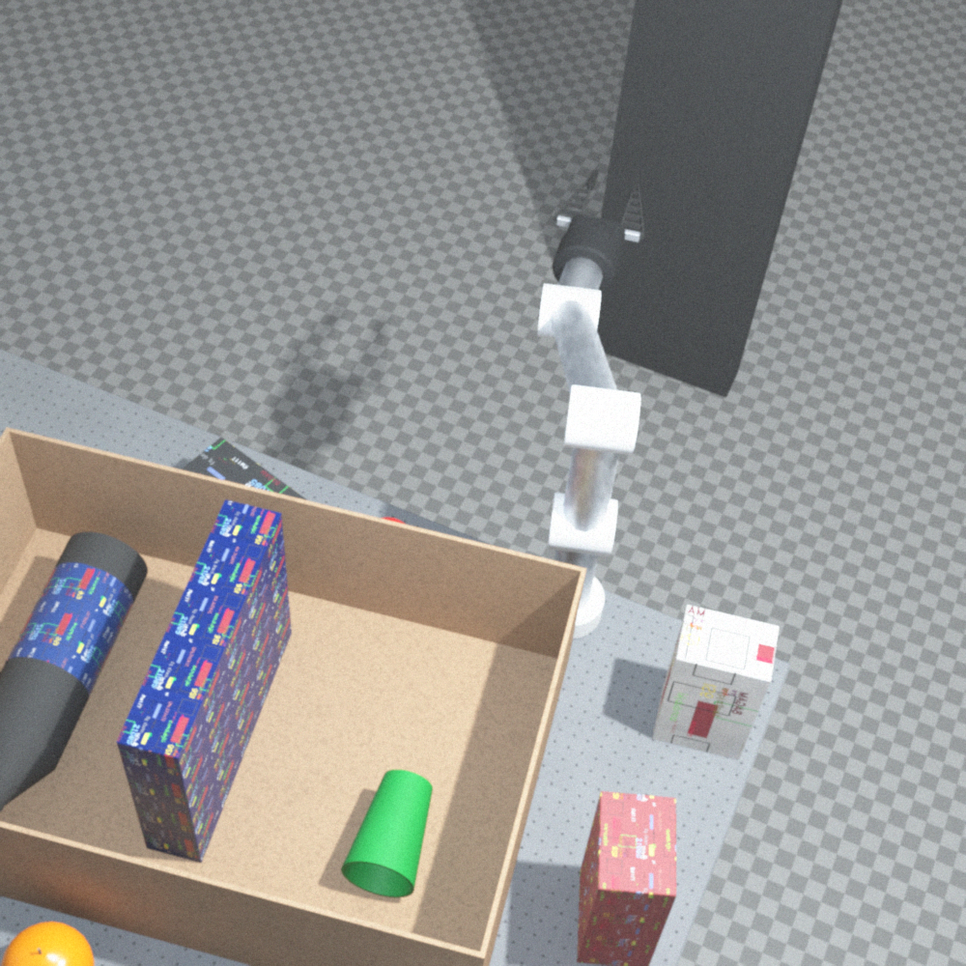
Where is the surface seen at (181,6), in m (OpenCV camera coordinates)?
(-0.695, -1.098, 3.625)

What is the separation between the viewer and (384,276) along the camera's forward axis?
3.139 m

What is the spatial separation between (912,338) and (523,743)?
181.6 cm

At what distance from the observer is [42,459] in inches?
63.28

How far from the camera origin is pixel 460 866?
150.7cm

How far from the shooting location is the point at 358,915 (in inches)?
57.98

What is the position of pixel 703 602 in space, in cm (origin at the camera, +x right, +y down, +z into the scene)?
(38.0, 20.5, 271.2)

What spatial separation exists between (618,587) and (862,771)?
50.6cm

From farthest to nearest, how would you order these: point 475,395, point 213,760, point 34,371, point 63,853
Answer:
point 475,395
point 34,371
point 213,760
point 63,853

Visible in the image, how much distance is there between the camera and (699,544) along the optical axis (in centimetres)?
278.6

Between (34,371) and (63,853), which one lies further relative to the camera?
(34,371)

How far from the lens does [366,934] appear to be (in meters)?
1.308

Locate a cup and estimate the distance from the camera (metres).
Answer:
(390,837), 1.450 metres

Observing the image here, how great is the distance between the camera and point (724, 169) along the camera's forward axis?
2597 mm

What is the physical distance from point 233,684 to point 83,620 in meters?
0.197

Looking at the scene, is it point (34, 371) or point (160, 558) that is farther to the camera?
point (34, 371)

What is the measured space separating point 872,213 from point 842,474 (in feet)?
2.381

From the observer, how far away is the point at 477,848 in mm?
1520
